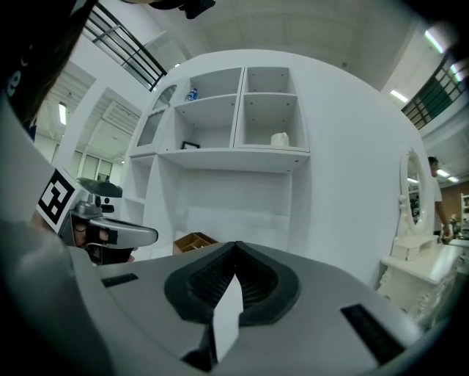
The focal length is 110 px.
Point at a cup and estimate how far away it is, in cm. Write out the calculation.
Pixel: (278, 139)
Opposite edges: (270, 139), (289, 139)
Apparent span = 289 - 270 = 19 px
True span ~ 7.7 cm
Distance from the camera = focal length * true span / apparent span = 110 * 7.7 / 19 = 44.6 cm
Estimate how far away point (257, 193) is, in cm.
61.5
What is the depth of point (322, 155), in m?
0.31
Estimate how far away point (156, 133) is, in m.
0.50
